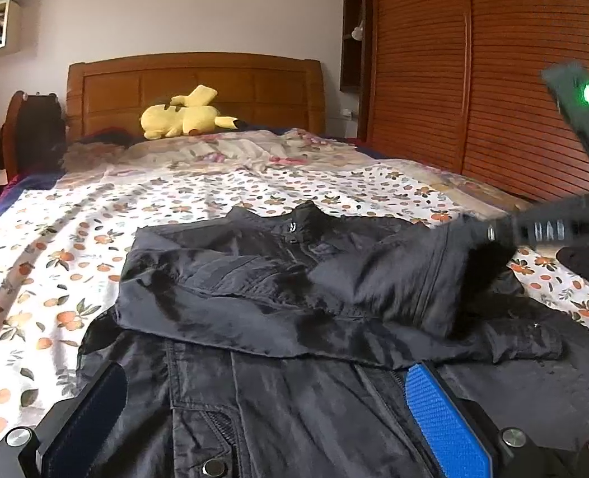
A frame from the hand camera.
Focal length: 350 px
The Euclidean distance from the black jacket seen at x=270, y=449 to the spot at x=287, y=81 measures 2.0 metres.
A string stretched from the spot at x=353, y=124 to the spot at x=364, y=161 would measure 1.0 metres.
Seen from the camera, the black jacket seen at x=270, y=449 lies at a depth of 0.2 metres.
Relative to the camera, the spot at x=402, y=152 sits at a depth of 1.5 metres.
